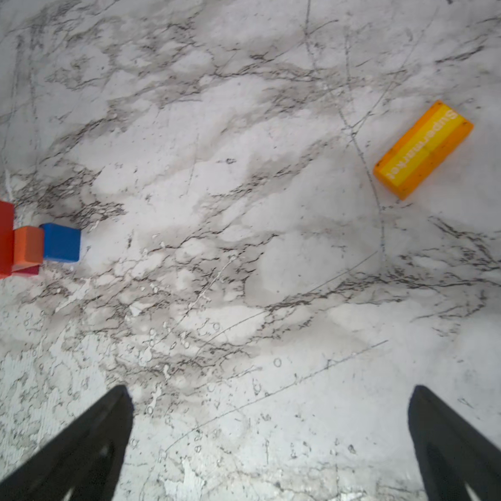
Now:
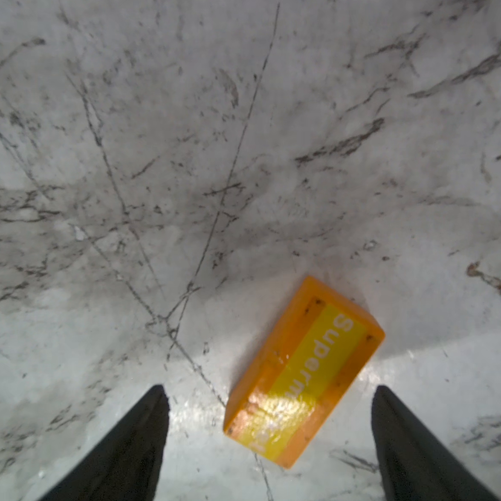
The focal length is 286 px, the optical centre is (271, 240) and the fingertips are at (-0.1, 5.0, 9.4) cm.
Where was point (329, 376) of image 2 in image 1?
[439, 141]
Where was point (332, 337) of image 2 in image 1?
[444, 121]
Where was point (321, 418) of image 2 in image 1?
[431, 165]
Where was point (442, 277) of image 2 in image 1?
out of view
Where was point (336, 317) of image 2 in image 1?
[447, 111]
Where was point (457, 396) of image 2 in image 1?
out of view
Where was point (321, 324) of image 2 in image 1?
[439, 114]
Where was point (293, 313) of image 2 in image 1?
[424, 113]
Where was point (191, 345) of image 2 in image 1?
[361, 141]
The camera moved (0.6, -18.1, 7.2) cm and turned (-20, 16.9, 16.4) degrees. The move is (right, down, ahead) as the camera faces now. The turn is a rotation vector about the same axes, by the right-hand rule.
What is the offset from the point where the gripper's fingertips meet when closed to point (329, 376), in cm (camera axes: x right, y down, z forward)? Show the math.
Same point in image 1: (439, 141)
Lens distortion: small
Without the rotation = (439, 141) rotated by (20, -16.9, -16.4) degrees = (313, -10)
Parallax in y = -10 - 376 = -386 px
Pixels from centre = -10 - 240 = -250 px
Depth = (focal length * move down - pixels from centre * move ahead) / parallax = (286 * (-18.1) - (-250) * 7.2) / (-386) = (-5176.6 - (-1800)) / (-386) = -3376.6 / (-386) = 8.7 cm
Right of the camera ~ 1.8 cm
Down from the camera ~ 3.9 cm
From the fingertips = (right, down, depth) - fingertips = (1.8, 3.9, 8.7) - (-0.1, 5.0, 9.4) = (1.9, -1.1, -0.7) cm
Is that point where the fingertips would close? maybe
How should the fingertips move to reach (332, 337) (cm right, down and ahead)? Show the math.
Same point in image 1: (444, 121)
Lens distortion: small
Without the rotation = (444, 121) rotated by (20, -16.9, -16.4) degrees = (314, -39)
Parallax in y = -39 - 337 = -376 px
Pixels from centre = -39 - 240 = -279 px
Depth = (focal length * move down - pixels from centre * move ahead) / parallax = (286 * (-18.1) - (-279) * 7.2) / (-376) = (-5176.6 - (-2008.8)) / (-376) = -3167.8 / (-376) = 8.4 cm
Right of the camera ~ 1.8 cm
Down from the camera ~ 2.7 cm
From the fingertips = (right, down, depth) - fingertips = (1.8, 2.7, 8.4) - (-0.1, 5.0, 9.4) = (1.9, -2.3, -1.0) cm
Is that point where the fingertips would close? no
